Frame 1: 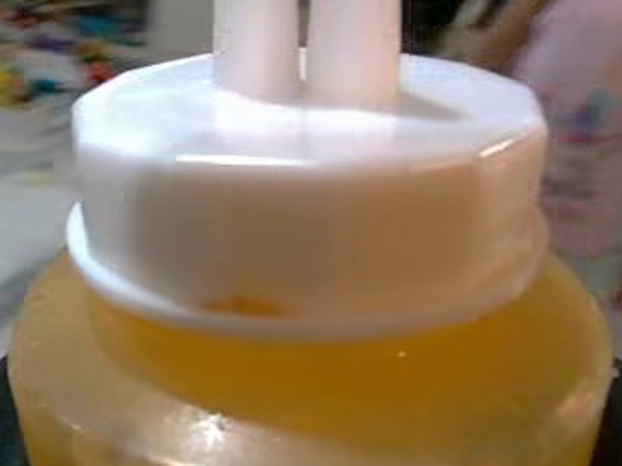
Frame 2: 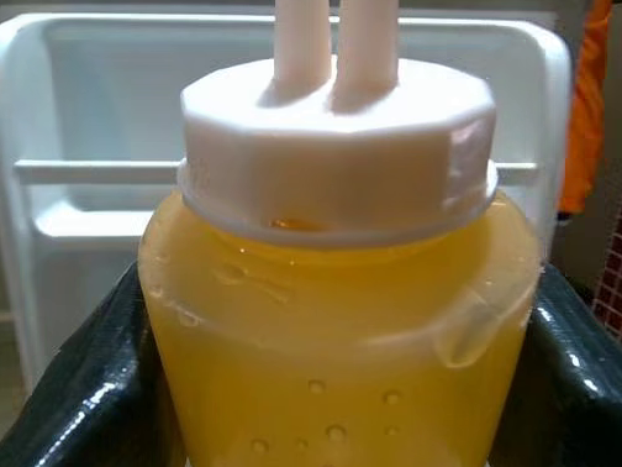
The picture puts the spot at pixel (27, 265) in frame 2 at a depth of 32 centimetres.
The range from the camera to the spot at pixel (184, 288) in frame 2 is 6 centimetres.
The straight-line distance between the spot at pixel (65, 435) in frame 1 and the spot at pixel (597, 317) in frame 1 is 5 centimetres.
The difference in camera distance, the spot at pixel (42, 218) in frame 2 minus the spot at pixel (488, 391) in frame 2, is 25 centimetres.
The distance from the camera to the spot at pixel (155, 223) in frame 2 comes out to 7 centimetres.
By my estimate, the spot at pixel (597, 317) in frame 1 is 7 centimetres from the camera.
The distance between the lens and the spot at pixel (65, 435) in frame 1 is 5 centimetres.
